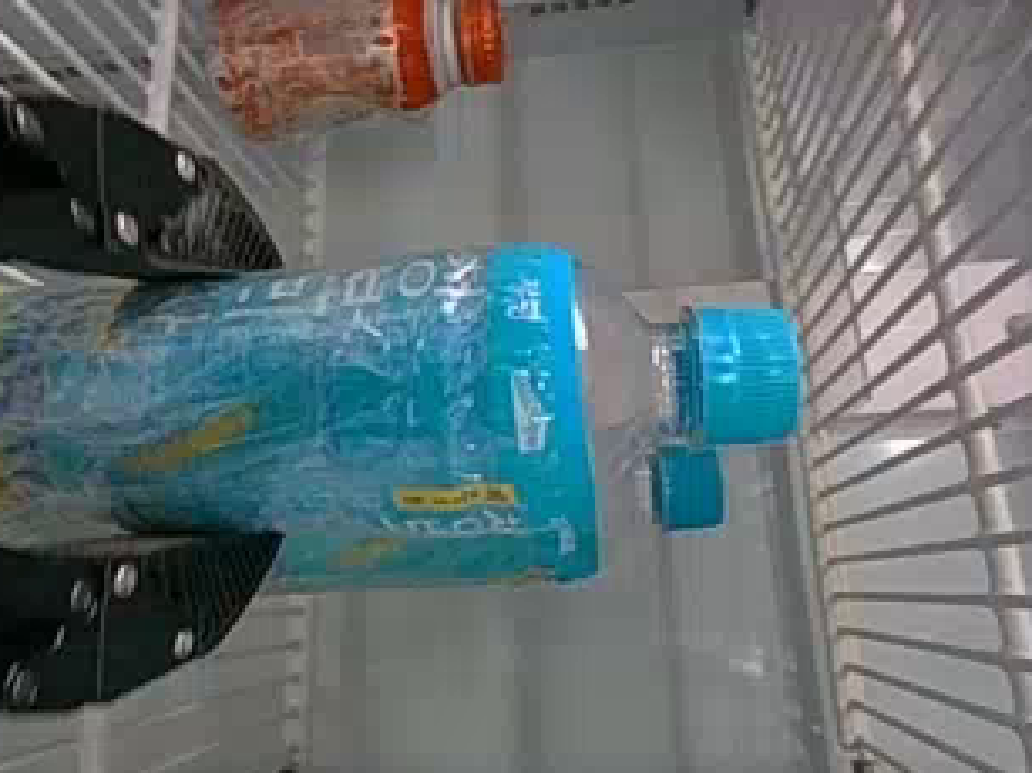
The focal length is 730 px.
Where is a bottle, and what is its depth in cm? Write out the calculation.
Pixel: (321, 62)
Edge pixels: (213, 70), (502, 70)
Size in pixels = 502 − 213 = 289 px
Physical size ≈ 12.8 cm
Depth = focal length × physical size / size in pixels = 730 × 12.8 / 289 = 32.3 cm
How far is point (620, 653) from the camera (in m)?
0.399
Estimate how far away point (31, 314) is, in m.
0.154
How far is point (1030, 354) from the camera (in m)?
0.391
